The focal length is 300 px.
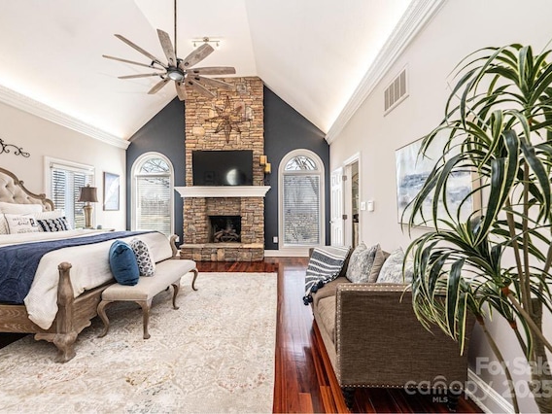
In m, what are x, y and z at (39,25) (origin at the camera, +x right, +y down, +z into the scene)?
(-2.96, -2.27, 3.58)

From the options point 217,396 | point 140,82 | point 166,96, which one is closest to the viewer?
point 217,396

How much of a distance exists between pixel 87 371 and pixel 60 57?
4.30 meters

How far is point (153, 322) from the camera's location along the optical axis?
2.96m

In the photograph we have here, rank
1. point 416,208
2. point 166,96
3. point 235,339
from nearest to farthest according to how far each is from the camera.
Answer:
point 416,208, point 235,339, point 166,96

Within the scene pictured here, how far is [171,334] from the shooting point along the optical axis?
2.67m

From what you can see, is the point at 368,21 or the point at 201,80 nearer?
the point at 368,21

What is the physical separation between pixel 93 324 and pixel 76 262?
2.98 feet

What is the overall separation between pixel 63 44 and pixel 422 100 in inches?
182

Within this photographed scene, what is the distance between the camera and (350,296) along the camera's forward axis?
165cm

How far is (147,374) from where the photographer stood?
2.05 metres

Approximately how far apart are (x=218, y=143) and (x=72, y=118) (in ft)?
9.29

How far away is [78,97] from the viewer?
4998 millimetres

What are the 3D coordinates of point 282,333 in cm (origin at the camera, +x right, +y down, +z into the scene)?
(5, 119, 277)

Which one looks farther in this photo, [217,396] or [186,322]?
[186,322]

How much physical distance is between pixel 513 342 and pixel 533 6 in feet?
5.34

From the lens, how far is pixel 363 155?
13.6 feet

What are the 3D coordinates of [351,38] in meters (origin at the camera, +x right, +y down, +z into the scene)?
(0.84, -1.89, 3.34)

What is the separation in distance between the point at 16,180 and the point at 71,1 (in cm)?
253

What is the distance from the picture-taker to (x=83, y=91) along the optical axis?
16.2 feet

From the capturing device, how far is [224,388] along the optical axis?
1916mm

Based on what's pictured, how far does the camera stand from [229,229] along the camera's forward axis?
6.95m

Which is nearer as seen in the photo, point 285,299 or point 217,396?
point 217,396
